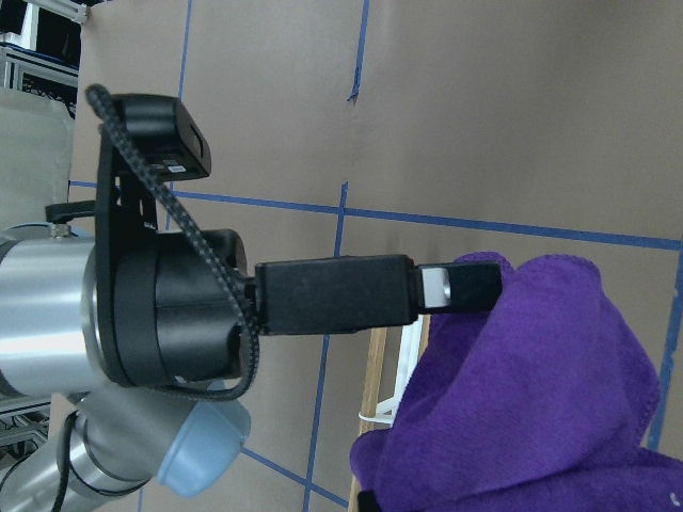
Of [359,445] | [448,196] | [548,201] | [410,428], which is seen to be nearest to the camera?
[410,428]

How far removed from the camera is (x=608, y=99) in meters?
0.493

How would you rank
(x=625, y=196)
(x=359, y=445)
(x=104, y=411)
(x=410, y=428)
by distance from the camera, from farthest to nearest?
(x=625, y=196) > (x=104, y=411) > (x=359, y=445) > (x=410, y=428)

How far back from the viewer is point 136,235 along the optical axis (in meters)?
0.234

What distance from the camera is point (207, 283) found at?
0.723 ft

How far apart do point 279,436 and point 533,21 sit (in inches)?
25.54

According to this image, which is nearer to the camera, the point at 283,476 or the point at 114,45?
the point at 283,476

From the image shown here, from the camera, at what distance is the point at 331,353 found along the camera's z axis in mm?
695

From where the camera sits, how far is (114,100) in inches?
8.21

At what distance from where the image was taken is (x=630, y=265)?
48.0 centimetres

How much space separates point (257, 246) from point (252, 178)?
0.111 m

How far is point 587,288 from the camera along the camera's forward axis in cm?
17.4

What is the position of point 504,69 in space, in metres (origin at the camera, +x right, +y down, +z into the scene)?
(0.182, -0.208, 0.557)

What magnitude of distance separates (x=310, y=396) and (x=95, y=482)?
0.367 metres

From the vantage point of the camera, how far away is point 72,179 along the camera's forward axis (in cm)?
114.8

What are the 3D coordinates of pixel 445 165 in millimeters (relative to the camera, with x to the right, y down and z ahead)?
(124, -107, 597)

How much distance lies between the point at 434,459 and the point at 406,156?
0.512 meters

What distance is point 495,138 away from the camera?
561 mm

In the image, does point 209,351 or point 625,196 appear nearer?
point 209,351

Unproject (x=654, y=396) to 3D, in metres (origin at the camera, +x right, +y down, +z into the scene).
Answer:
(0.111, 0.050, 0.175)

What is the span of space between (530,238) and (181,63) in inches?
27.96

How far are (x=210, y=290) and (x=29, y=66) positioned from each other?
1.775 meters
